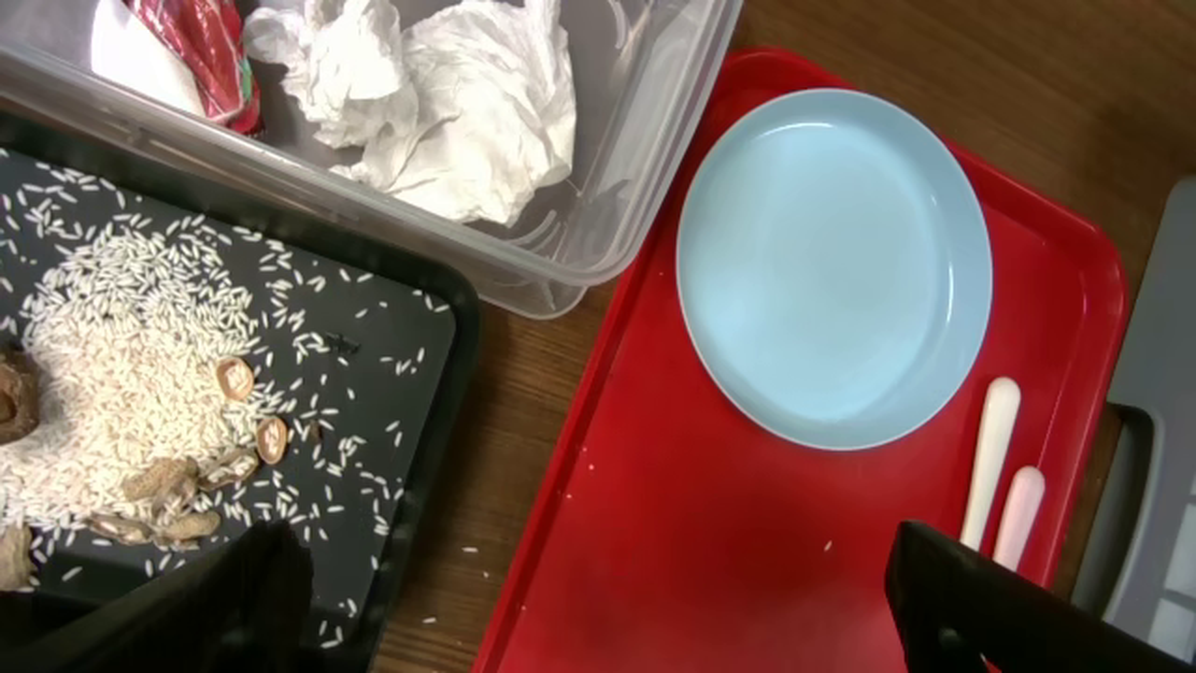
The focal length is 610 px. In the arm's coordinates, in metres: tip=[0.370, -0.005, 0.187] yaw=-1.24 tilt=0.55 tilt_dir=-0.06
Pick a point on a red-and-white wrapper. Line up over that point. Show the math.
Red-and-white wrapper: pixel (197, 47)
Going straight down, the gripper lands at: (499, 429)
Error right in the image ~ -0.128 m
Error up in the image ~ 0.157 m
Image right, in the arm's axes = (cos(yaw), sin(yaw)) = (cos(-1.24), sin(-1.24)) = (0.325, -0.946)
Image up, in the arm's axes = (-sin(yaw), cos(yaw)) = (0.946, 0.325)
Move = error right * image right + error up * image up = -0.128 * (0.325, -0.946) + 0.157 * (0.946, 0.325) = (0.107, 0.172) m
Target = tip + move = (0.370, -0.005) + (0.107, 0.172) = (0.477, 0.167) m
Length of the move = sqrt(0.107**2 + 0.172**2) = 0.203 m
Lined up to begin with (within 0.02 m)? 0.203 >= 0.02, so no
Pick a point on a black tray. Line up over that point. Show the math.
Black tray: pixel (402, 376)
Going straight down, the gripper lands at: (499, 429)
Error right in the image ~ -0.045 m
Error up in the image ~ 0.024 m
Image right, in the arm's axes = (cos(yaw), sin(yaw)) = (cos(-1.24), sin(-1.24)) = (0.325, -0.946)
Image up, in the arm's axes = (-sin(yaw), cos(yaw)) = (0.946, 0.325)
Move = error right * image right + error up * image up = -0.045 * (0.325, -0.946) + 0.024 * (0.946, 0.325) = (0.008, 0.050) m
Target = tip + move = (0.370, -0.005) + (0.008, 0.050) = (0.378, 0.045) m
Length of the move = sqrt(0.008**2 + 0.050**2) = 0.051 m
Lined up to begin with (within 0.02 m)? 0.051 >= 0.02, so no
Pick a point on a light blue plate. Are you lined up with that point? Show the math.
Light blue plate: pixel (836, 266)
Going straight down, the gripper lands at: (499, 429)
Error right in the image ~ 0.178 m
Error up in the image ~ 0.086 m
Image right, in the arm's axes = (cos(yaw), sin(yaw)) = (cos(-1.24), sin(-1.24)) = (0.325, -0.946)
Image up, in the arm's axes = (-sin(yaw), cos(yaw)) = (0.946, 0.325)
Move = error right * image right + error up * image up = 0.178 * (0.325, -0.946) + 0.086 * (0.946, 0.325) = (0.139, -0.140) m
Target = tip + move = (0.370, -0.005) + (0.139, -0.140) = (0.509, -0.145) m
Length of the move = sqrt(0.139**2 + (-0.140)**2) = 0.197 m
Lined up (within 0.02 m)? 0.197 >= 0.02, so no
